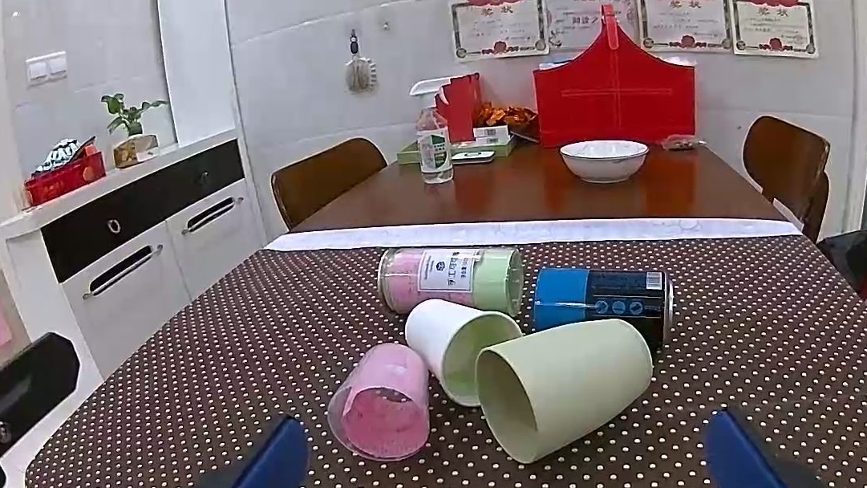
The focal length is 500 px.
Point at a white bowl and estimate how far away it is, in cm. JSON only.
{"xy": [602, 160], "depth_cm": 85.0}
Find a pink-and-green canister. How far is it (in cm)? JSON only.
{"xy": [451, 277], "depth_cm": 45.8}
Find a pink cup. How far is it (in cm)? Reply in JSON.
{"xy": [386, 399], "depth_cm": 30.6}
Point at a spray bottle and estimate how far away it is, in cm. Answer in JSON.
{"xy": [433, 141], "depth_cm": 97.2}
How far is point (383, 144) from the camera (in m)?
1.516
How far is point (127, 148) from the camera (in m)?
1.099
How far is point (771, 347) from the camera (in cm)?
38.6
